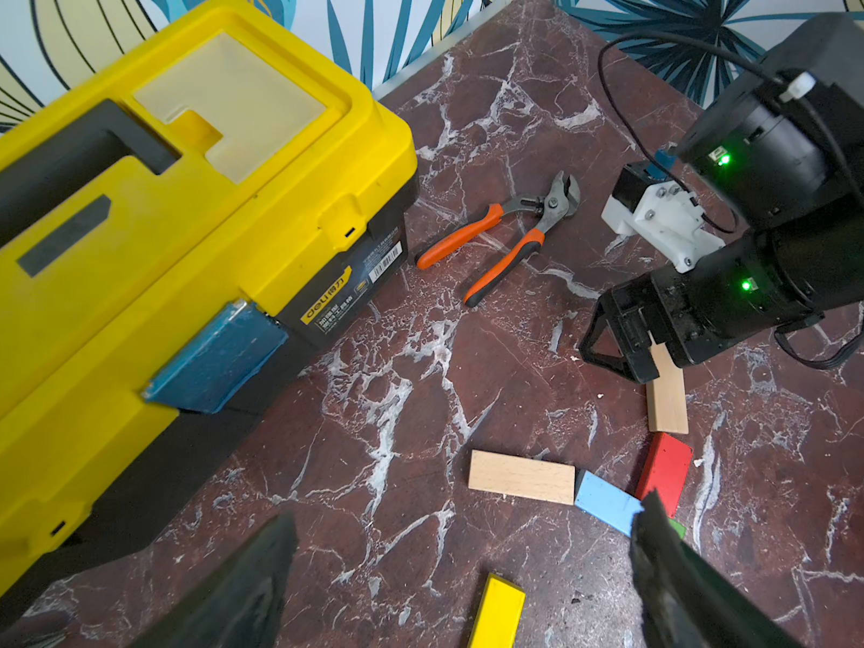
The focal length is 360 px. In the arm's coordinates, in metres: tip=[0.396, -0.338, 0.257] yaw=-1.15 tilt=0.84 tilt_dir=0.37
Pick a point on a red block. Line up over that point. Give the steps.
Red block: at (665, 473)
Where the gripper would land: (447, 490)
Error right in the picture ≈ 0.188 m
Error up in the picture ≈ 0.011 m
Picture right, in the arm's axes = (cos(yaw), sin(yaw)) = (cos(-1.15), sin(-1.15)) = (0.408, -0.913)
Picture up, in the arm's axes = (-sin(yaw), cos(yaw)) = (0.913, 0.408)
Move = error right × picture right + error up × picture up = 0.188 × (0.408, -0.913) + 0.011 × (0.913, 0.408) = (0.087, -0.167) m
Target = tip + move = (0.396, -0.338) + (0.087, -0.167) = (0.483, -0.505) m
Length of the move = √(0.087² + (-0.167)²) = 0.188 m
Already lined up (within 0.02 m)? 0.188 ≥ 0.02, so no
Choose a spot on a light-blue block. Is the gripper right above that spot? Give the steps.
Light-blue block: at (603, 500)
Where the gripper would land: (447, 490)
Error right in the picture ≈ 0.131 m
Error up in the picture ≈ -0.008 m
Picture right, in the arm's axes = (cos(yaw), sin(yaw)) = (cos(-1.15), sin(-1.15)) = (0.408, -0.913)
Picture up, in the arm's axes = (-sin(yaw), cos(yaw)) = (0.913, 0.408)
Move = error right × picture right + error up × picture up = 0.131 × (0.408, -0.913) + (-0.008) × (0.913, 0.408) = (0.046, -0.123) m
Target = tip + move = (0.396, -0.338) + (0.046, -0.123) = (0.442, -0.461) m
Length of the move = √(0.046² + (-0.123)²) = 0.131 m
Lined up (within 0.02 m)? 0.131 ≥ 0.02, so no
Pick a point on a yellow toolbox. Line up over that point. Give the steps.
Yellow toolbox: at (175, 228)
Where the gripper would land: (447, 490)
Error right in the picture ≈ -0.143 m
Error up in the picture ≈ 0.123 m
Picture right, in the arm's axes = (cos(yaw), sin(yaw)) = (cos(-1.15), sin(-1.15)) = (0.408, -0.913)
Picture up, in the arm's axes = (-sin(yaw), cos(yaw)) = (0.913, 0.408)
Move = error right × picture right + error up × picture up = -0.143 × (0.408, -0.913) + 0.123 × (0.913, 0.408) = (0.054, 0.181) m
Target = tip + move = (0.396, -0.338) + (0.054, 0.181) = (0.450, -0.157) m
Length of the move = √(0.054² + 0.181²) = 0.189 m
Already lined up (within 0.02 m)? 0.189 ≥ 0.02, so no
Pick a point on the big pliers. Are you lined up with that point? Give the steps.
Big pliers: at (557, 206)
Where the gripper would land: (447, 490)
Error right in the picture ≈ 0.118 m
Error up in the picture ≈ 0.268 m
Picture right, in the arm's axes = (cos(yaw), sin(yaw)) = (cos(-1.15), sin(-1.15)) = (0.408, -0.913)
Picture up, in the arm's axes = (-sin(yaw), cos(yaw)) = (0.913, 0.408)
Move = error right × picture right + error up × picture up = 0.118 × (0.408, -0.913) + 0.268 × (0.913, 0.408) = (0.293, 0.002) m
Target = tip + move = (0.396, -0.338) + (0.293, 0.002) = (0.689, -0.336) m
Length of the move = √(0.293² + 0.002²) = 0.293 m
Lined up (within 0.02 m)? 0.293 ≥ 0.02, so no
